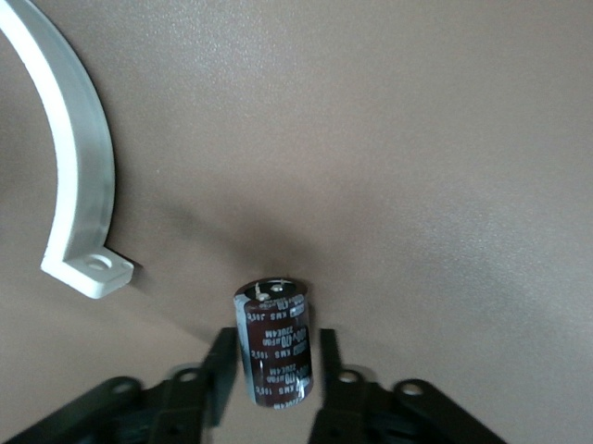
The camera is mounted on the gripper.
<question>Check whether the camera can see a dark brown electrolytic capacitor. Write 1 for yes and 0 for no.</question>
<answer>1</answer>
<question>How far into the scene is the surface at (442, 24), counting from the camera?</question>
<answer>135 mm</answer>
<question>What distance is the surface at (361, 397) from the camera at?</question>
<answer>107 mm</answer>
